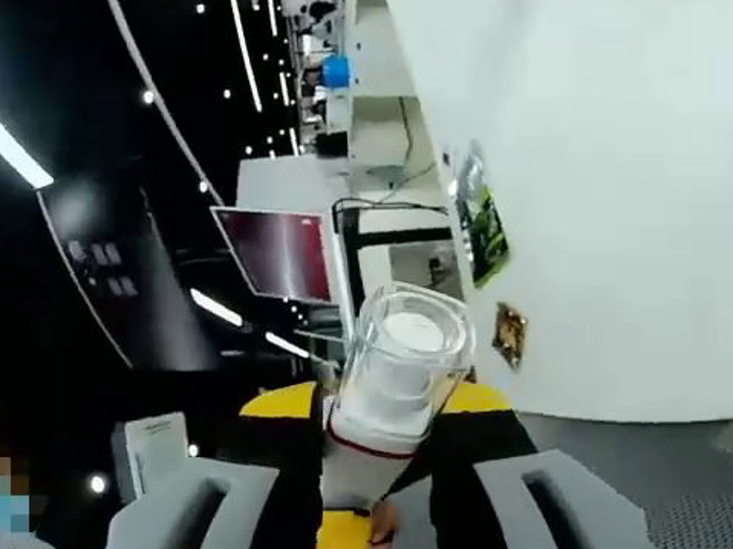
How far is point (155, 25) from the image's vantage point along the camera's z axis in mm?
2028

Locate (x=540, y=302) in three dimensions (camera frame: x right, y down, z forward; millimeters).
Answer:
(155, 28, 260)

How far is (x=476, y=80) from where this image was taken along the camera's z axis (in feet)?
1.042

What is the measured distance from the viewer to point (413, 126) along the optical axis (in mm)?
3349

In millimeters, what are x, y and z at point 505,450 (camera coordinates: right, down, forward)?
(33, 44, 65)

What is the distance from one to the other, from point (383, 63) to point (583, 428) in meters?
2.938

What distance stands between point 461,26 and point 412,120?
338.9cm

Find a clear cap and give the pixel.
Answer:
[400, 364]

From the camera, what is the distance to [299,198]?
4.486 metres

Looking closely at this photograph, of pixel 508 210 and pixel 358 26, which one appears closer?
pixel 508 210

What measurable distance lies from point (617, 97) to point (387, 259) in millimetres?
1803

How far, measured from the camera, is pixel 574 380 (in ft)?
0.688

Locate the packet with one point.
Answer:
(481, 230)

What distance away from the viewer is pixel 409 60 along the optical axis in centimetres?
59.5

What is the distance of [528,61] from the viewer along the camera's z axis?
0.694 feet

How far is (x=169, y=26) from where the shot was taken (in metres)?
2.269

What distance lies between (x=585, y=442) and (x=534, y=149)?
9.89 inches

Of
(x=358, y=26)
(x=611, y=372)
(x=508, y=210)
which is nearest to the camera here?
(x=611, y=372)

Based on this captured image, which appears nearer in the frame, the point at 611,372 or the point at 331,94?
the point at 611,372
